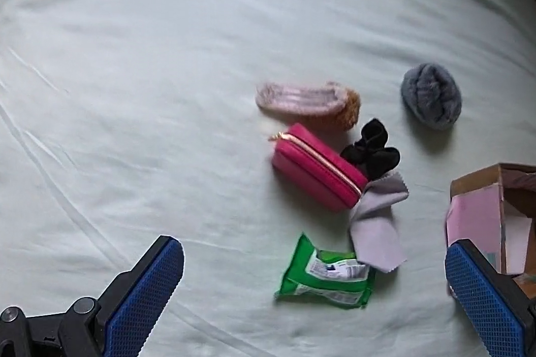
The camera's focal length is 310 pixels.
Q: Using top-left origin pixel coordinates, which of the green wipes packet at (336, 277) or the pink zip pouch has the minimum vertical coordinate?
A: the pink zip pouch
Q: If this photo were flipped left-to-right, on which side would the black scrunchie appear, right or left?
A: left
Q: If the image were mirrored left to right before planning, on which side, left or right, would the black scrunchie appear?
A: left
